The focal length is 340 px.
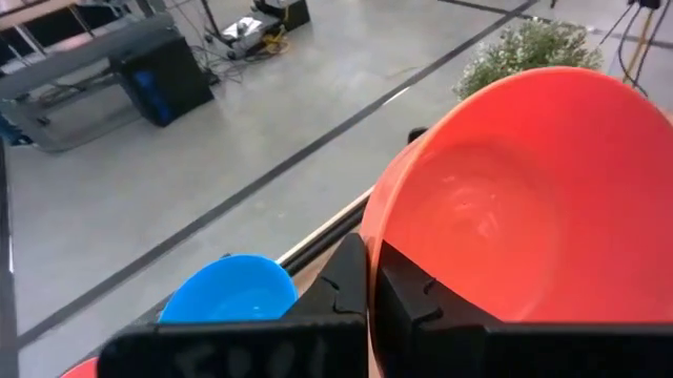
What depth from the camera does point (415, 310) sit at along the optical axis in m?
0.063

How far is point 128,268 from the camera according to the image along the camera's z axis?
1.647 m

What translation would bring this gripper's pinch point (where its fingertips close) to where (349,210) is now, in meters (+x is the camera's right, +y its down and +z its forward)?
(0.006, 0.010, 0.438)

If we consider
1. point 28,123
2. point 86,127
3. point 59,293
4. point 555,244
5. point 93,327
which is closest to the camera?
point 555,244

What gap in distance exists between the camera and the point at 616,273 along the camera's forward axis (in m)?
0.136

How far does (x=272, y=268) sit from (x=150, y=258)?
5.351 ft

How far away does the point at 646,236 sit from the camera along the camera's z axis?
0.131 metres

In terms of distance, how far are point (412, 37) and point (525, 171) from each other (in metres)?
2.930

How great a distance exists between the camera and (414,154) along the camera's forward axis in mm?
94

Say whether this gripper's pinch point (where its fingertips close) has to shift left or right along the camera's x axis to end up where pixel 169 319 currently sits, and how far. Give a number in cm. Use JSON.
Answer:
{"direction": "left", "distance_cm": 14.7}

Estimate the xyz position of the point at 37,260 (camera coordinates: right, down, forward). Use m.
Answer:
(-1.607, 0.366, 1.792)

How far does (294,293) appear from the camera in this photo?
0.941ft

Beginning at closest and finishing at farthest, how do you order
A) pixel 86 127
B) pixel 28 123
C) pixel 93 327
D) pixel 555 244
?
pixel 555 244 < pixel 93 327 < pixel 28 123 < pixel 86 127

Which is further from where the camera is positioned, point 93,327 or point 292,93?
point 292,93

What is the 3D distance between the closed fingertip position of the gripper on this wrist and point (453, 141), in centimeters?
5.6

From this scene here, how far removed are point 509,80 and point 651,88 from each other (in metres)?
2.604

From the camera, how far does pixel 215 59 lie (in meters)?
3.046

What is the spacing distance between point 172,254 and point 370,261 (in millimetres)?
1790

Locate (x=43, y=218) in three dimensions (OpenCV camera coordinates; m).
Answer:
(-1.765, 0.160, 2.009)

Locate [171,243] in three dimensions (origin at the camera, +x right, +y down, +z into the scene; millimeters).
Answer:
(-845, 257, 1709)

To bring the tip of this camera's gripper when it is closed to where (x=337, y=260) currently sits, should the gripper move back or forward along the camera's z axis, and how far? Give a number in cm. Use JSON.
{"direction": "back", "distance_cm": 2.4}

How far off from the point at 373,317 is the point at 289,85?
2645 millimetres

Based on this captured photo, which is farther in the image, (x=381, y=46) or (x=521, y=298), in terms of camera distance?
(x=381, y=46)

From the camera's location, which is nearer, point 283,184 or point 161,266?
point 161,266

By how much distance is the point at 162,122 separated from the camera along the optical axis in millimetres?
2449

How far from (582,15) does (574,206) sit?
326.0 cm

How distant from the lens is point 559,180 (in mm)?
142
